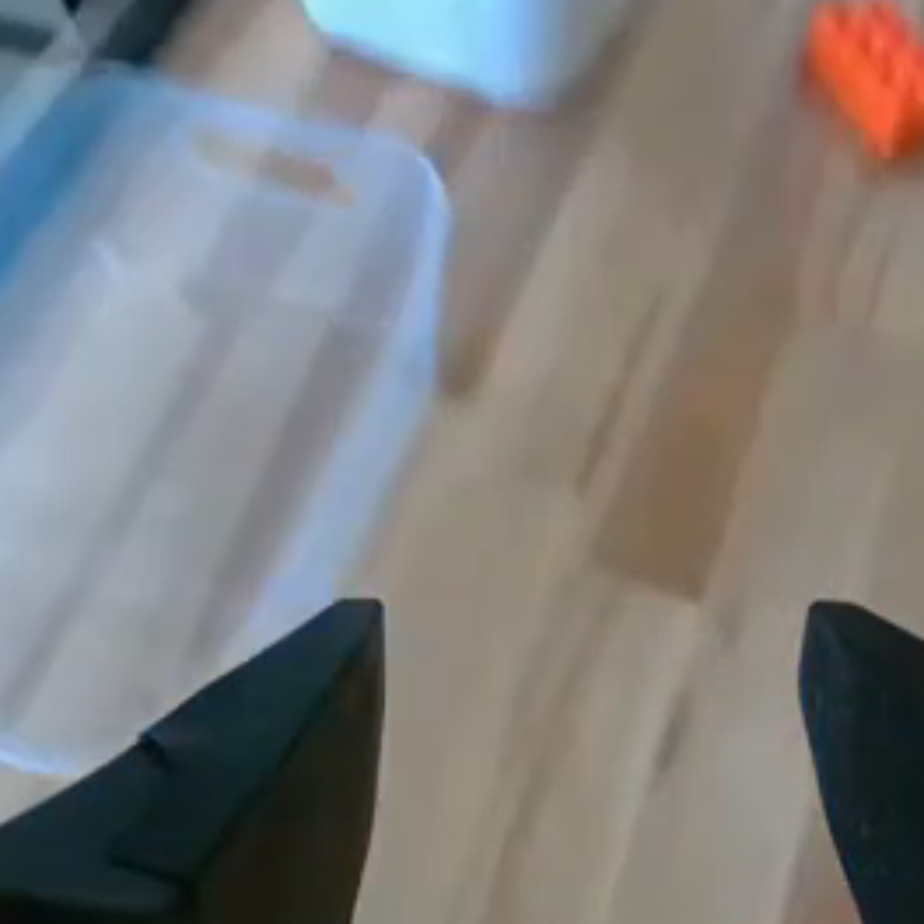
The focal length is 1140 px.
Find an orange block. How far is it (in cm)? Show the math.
Location: (887, 78)
Endpoints: (841, 106), (919, 41)
Span in the image = sqrt((919 - 841)^2 + (106 - 41)^2) = 102 px
Actual span: about 3.7 cm
Depth = focal length * actual span / span in the image = 1140 * 3.7 / 102 = 41.4 cm
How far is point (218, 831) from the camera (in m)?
0.06
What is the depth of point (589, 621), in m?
0.34
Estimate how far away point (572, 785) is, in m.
0.31
